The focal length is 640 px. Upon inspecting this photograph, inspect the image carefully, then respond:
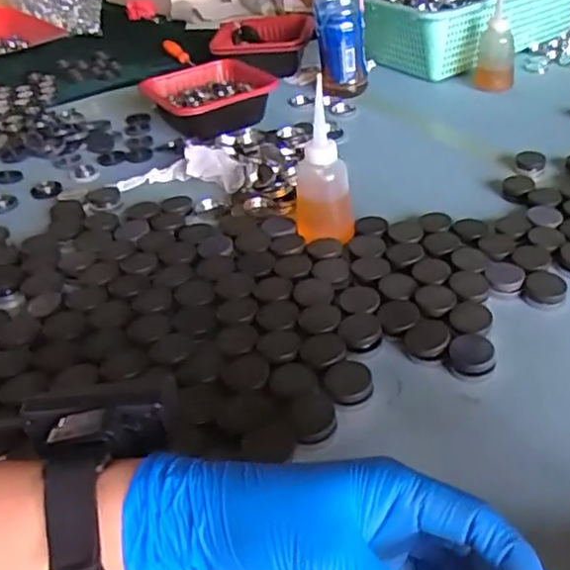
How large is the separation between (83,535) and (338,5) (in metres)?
0.748

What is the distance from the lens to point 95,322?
1.783ft

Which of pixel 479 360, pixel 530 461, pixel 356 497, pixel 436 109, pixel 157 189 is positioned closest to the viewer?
pixel 356 497

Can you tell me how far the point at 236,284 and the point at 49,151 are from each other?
43.0 centimetres

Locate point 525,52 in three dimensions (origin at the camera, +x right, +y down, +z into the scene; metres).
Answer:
(0.394, -0.379, 0.977)

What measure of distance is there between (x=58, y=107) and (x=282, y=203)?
0.480 metres

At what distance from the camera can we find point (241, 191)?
707 mm

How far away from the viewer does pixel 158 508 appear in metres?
0.289

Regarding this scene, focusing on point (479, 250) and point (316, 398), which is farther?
point (479, 250)

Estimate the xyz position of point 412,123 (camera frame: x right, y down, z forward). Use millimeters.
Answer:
(173, -220, 840)

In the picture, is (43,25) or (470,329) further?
(43,25)

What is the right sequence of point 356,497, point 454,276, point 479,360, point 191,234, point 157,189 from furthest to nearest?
point 157,189 → point 191,234 → point 454,276 → point 479,360 → point 356,497

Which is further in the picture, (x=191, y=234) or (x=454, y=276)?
(x=191, y=234)

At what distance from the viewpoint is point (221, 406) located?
45.3 cm

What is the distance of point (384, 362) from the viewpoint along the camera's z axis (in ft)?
1.593

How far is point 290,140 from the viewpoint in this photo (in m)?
0.777

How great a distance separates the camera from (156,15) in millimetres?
1405

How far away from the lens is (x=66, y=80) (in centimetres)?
112.8

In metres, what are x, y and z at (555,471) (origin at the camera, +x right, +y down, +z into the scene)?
(0.166, 0.114, 0.394)

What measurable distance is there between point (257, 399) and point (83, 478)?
0.166 meters

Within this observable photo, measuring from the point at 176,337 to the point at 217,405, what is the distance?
8.4 cm

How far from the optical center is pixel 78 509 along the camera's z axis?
11.75 inches

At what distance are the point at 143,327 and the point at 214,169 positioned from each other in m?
0.274
